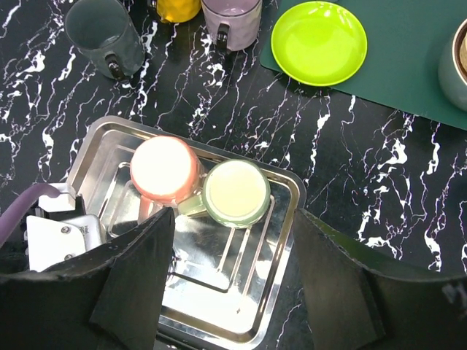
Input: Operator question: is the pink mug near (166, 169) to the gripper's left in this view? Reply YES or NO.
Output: YES
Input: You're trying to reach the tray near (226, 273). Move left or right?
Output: Left for the tray near (226, 273).
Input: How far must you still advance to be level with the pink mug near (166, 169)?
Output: Approximately 0.147m.
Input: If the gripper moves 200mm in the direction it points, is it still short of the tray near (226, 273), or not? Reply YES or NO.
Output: NO
